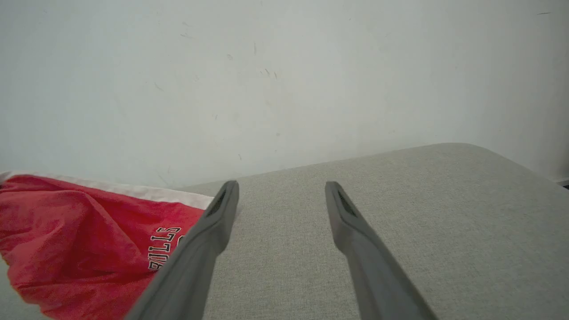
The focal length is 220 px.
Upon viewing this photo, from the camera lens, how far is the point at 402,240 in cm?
25.7

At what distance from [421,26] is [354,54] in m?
0.156

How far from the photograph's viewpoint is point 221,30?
1.578 feet

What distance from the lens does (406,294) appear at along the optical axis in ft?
0.189

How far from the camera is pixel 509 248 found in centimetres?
22.5

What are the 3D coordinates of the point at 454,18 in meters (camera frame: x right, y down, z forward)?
(0.381, -0.315, 0.468)

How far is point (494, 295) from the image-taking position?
0.189 meters

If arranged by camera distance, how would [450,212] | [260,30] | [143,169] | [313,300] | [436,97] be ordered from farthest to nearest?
[143,169] > [436,97] > [260,30] > [450,212] > [313,300]

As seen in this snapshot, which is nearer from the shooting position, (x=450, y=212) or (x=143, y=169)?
(x=450, y=212)

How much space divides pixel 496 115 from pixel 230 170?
2.469ft

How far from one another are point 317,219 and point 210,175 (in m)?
0.441

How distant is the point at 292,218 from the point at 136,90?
51.4cm

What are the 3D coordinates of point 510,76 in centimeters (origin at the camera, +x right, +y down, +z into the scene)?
(57.1, -21.0, 52.3)

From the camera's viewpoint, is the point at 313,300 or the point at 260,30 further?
the point at 260,30

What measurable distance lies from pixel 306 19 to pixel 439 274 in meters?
0.505

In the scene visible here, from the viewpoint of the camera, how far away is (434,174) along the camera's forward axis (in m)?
0.365

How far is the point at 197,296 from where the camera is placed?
0.063 meters

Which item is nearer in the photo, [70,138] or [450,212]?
[450,212]

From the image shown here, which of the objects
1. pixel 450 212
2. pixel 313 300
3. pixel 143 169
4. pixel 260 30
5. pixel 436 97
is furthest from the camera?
pixel 143 169

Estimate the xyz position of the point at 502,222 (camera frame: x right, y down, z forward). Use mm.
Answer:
(265, 76, 255)

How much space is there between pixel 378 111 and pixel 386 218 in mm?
358

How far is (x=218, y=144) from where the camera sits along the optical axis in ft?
2.011

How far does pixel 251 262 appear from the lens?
0.267 m
